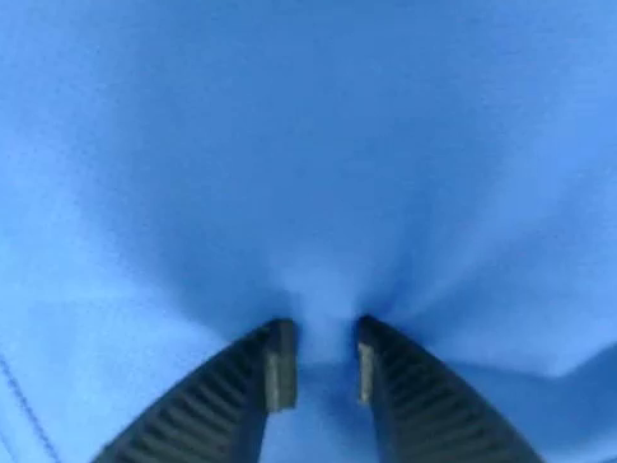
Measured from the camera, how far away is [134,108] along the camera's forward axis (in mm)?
111

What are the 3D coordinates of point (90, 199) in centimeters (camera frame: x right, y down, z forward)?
(-4.4, -0.7, 12.0)

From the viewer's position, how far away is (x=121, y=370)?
13.7cm

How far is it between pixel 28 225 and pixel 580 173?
4.60 inches

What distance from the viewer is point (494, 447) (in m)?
0.084

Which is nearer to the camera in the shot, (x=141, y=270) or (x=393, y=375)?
(x=393, y=375)

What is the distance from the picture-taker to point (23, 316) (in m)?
0.133

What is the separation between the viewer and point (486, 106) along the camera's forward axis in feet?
0.372

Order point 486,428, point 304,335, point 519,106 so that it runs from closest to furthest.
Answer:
point 486,428, point 519,106, point 304,335

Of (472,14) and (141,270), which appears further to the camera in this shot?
(141,270)

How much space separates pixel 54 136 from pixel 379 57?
64mm

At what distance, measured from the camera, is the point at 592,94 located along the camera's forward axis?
0.113 m

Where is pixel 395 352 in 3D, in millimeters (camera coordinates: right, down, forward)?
(16, 23, 107)

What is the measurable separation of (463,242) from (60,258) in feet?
0.289

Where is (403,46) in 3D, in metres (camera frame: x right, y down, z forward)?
(0.018, -0.035, 0.109)

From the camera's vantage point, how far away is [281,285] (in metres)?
0.130

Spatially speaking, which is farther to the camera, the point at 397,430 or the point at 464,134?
the point at 464,134

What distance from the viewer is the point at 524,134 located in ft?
0.378

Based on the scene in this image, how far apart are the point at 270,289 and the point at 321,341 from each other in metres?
0.018

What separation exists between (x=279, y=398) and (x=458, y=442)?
40mm

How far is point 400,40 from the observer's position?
4.26 inches

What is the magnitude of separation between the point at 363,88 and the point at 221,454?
0.071 metres

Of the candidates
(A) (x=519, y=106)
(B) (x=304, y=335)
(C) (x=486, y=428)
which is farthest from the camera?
(B) (x=304, y=335)
